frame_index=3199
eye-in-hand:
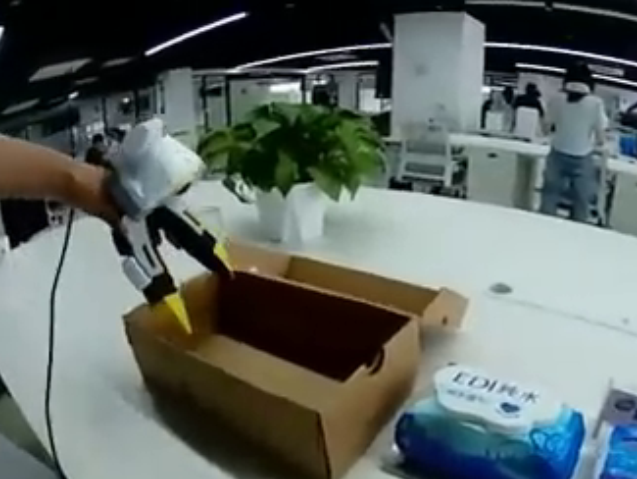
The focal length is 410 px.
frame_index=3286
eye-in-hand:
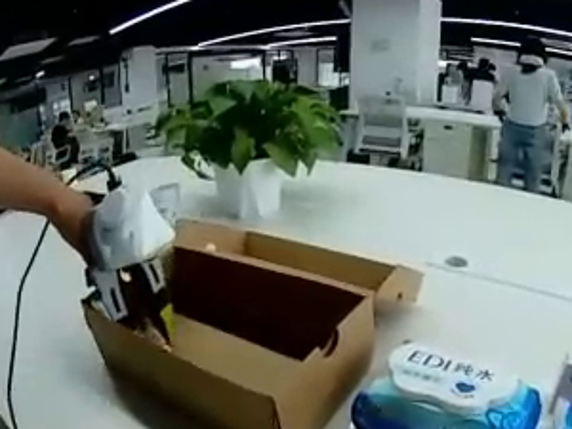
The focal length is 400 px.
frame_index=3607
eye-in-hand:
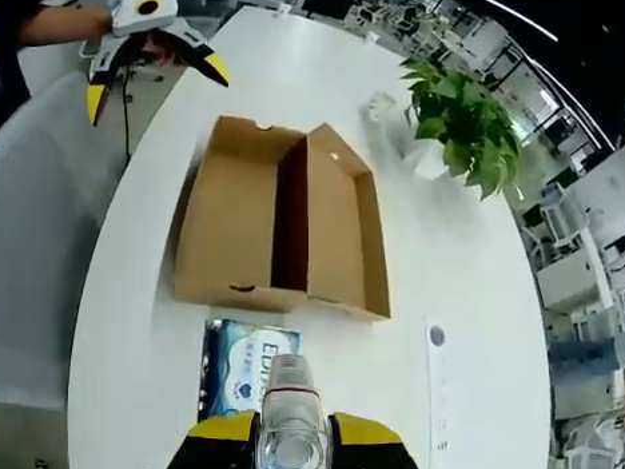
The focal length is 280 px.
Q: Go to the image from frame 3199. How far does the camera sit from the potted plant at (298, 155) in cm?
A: 79.9 cm or so.
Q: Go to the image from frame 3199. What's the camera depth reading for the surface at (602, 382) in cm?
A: I'd estimate 37.1 cm.
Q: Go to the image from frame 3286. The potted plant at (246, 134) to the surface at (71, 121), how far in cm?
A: Close to 585.4 cm.
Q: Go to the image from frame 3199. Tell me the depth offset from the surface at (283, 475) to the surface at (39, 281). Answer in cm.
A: 57.1 cm more distance.
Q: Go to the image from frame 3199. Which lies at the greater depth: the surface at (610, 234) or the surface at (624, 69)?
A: The surface at (624, 69) is deeper.
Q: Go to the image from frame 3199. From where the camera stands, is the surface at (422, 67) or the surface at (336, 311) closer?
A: Should be the surface at (336, 311).
